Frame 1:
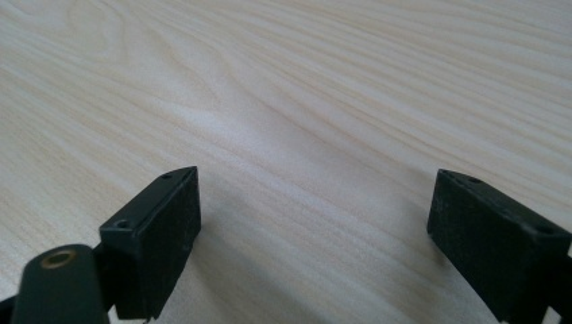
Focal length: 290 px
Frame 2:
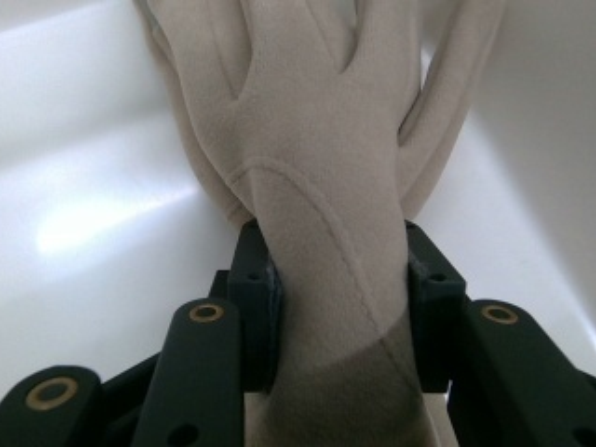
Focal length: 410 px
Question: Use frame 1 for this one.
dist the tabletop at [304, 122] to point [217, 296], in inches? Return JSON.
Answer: {"answer_in": 2.9}

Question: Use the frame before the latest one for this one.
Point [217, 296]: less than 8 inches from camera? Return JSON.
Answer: {"answer": true}

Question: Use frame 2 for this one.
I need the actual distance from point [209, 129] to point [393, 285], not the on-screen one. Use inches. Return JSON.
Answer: {"answer_in": 2.5}

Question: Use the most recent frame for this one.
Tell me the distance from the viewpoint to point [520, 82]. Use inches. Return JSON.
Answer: {"answer_in": 6.6}

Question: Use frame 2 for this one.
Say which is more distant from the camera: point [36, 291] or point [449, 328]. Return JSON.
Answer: {"answer": "point [36, 291]"}

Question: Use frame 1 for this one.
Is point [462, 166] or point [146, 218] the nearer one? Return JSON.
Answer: {"answer": "point [146, 218]"}

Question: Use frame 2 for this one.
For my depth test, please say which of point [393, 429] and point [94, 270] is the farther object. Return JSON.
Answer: {"answer": "point [94, 270]"}

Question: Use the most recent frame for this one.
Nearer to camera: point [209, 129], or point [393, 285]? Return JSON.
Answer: {"answer": "point [393, 285]"}

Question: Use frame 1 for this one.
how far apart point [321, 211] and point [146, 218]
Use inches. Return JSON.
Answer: {"answer_in": 2.5}

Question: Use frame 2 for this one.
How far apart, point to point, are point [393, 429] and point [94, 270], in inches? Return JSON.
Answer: {"answer_in": 4.4}

